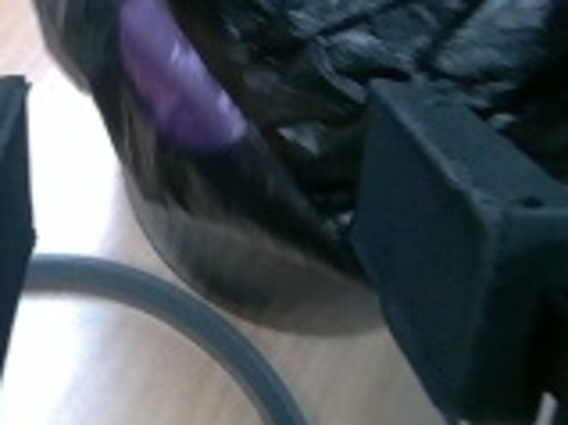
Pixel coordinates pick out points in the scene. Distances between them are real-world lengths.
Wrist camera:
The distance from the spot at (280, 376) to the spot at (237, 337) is 0.026 m.
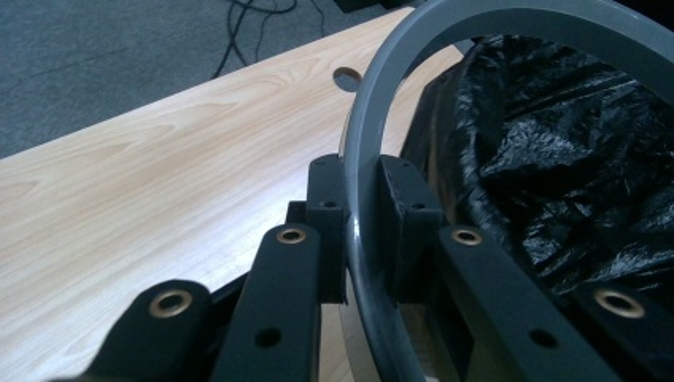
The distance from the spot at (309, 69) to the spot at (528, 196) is 0.350 m.
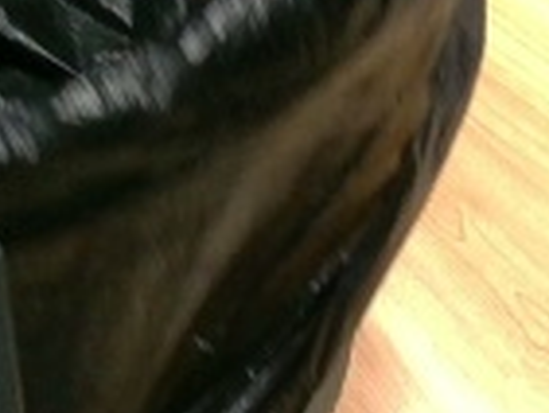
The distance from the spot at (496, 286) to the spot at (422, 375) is 0.058 m.
